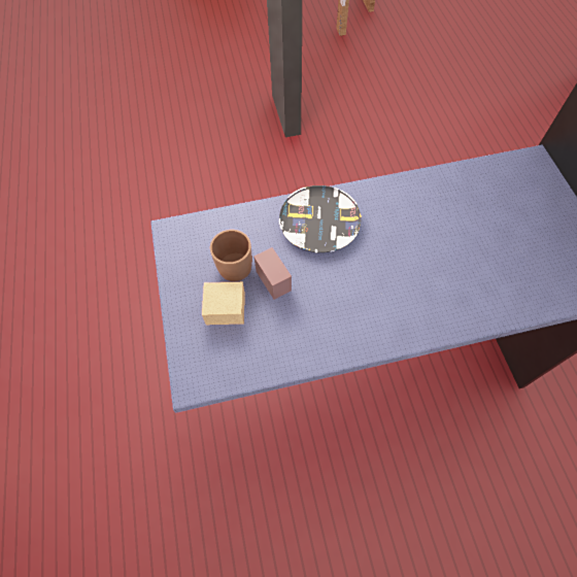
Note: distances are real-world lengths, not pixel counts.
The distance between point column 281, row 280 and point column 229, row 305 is 12.9 centimetres.
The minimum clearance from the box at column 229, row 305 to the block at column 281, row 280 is 5.1 centimetres.
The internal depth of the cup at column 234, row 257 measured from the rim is 8.8 centimetres.
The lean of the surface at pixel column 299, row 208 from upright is 89 degrees.
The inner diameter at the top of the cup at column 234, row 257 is 8.5 centimetres.
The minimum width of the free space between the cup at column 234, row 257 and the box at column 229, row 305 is 2.6 centimetres.
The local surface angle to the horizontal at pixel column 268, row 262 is 0 degrees.
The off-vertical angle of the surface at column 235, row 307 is 90 degrees.
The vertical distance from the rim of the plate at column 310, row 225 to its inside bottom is 1.8 centimetres.
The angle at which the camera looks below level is 62 degrees.
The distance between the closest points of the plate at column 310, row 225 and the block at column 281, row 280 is 6.3 centimetres.
